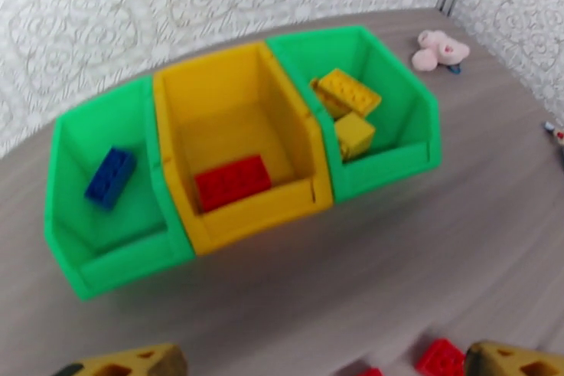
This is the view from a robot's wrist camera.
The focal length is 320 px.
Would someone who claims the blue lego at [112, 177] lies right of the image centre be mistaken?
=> yes
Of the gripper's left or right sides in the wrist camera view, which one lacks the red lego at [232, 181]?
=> right
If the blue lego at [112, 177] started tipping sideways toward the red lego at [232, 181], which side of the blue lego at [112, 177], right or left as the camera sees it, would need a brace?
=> right
